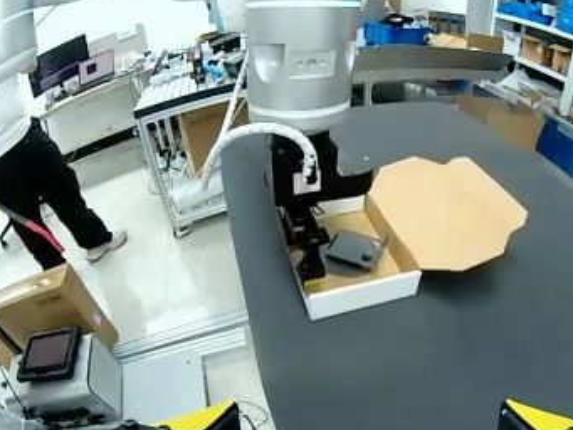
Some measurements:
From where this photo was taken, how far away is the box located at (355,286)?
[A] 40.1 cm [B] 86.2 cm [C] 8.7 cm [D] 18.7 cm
A
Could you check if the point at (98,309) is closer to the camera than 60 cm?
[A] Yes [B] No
B
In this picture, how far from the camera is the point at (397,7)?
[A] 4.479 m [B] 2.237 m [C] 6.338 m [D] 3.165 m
D
